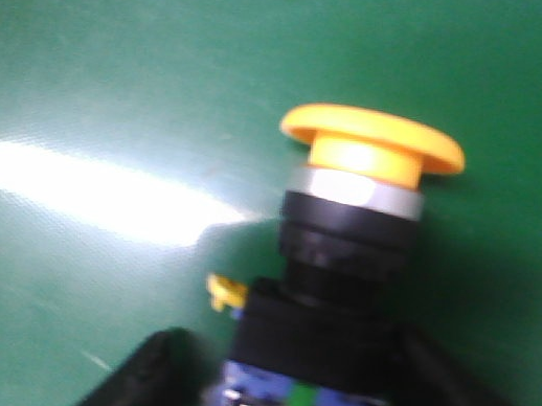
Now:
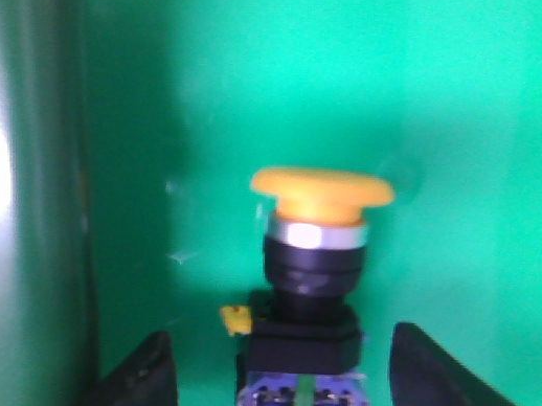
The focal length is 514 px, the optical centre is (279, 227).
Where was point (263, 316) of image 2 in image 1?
moved
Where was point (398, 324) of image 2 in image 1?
on the gripper
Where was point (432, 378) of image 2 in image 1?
on the gripper
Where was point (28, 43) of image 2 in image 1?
out of view
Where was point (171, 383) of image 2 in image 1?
on the gripper
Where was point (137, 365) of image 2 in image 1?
on the gripper
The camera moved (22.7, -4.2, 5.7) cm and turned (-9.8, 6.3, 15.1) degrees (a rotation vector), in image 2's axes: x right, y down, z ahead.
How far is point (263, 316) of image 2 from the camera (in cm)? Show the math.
Match in image 1: it moved, so can't triangulate
Estimated depth ≈ 12.4 cm
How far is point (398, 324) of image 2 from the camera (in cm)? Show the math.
Match in image 1: it moves with the camera, so can't triangulate
Estimated depth ≈ 11.5 cm
